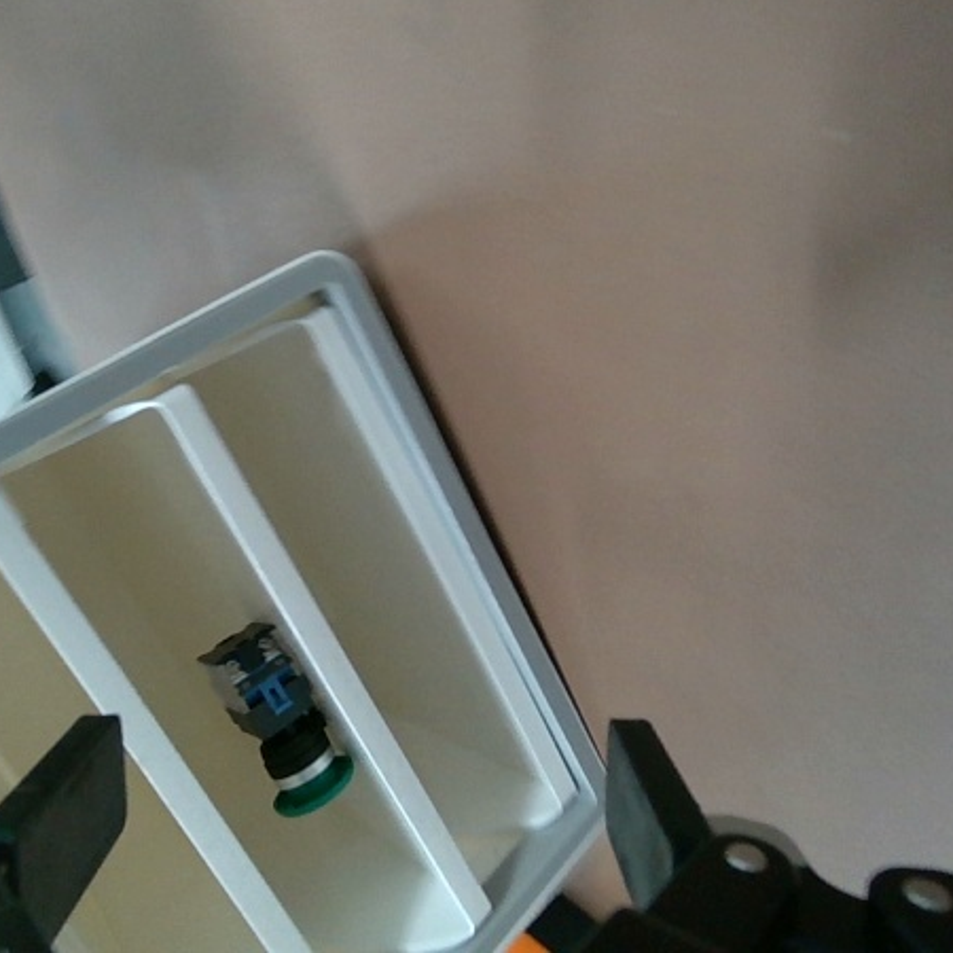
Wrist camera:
fingertip plane to the green-capped button @ column 278, row 725:
6.8 inches
the green-capped button @ column 278, row 725 horizontal side vs hand:
left
